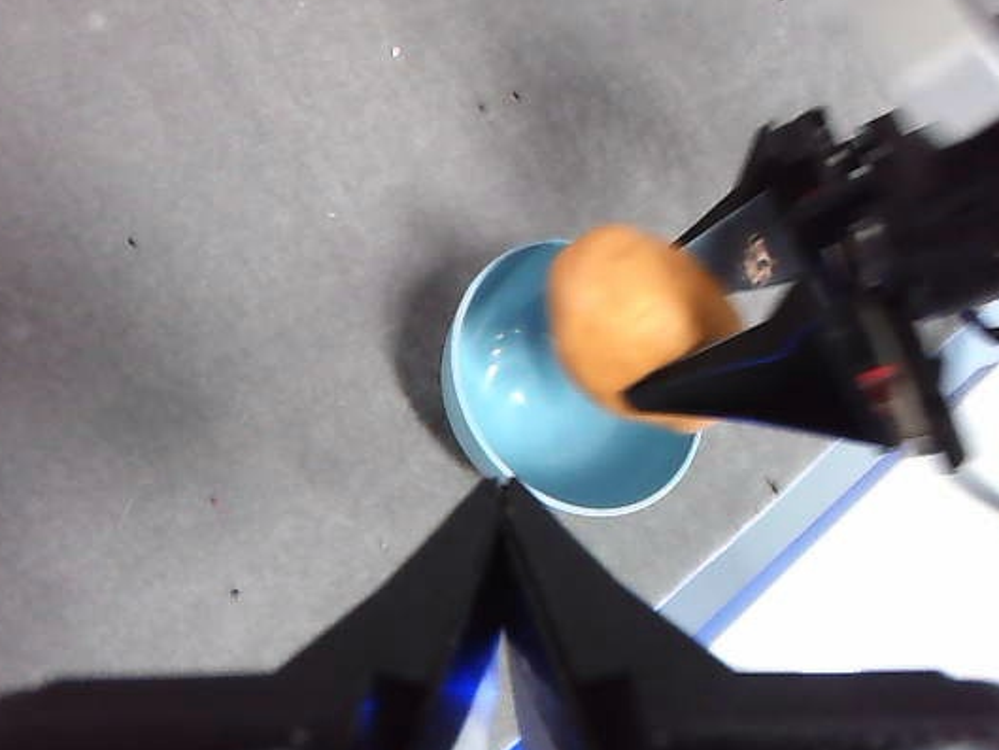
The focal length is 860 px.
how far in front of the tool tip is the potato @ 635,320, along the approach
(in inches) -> Approximately 6.4 in.
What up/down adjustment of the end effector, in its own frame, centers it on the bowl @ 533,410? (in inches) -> Move 4.0 in down.
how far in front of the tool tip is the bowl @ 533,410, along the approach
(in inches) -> Approximately 10.1 in.
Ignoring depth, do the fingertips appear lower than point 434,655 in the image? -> No.
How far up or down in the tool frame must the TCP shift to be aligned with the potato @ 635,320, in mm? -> It's 24 mm down.
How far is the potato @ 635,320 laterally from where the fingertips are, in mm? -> My estimate is 44 mm right.
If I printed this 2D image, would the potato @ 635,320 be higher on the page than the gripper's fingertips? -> Yes.
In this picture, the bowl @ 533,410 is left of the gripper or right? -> Hmm, right.
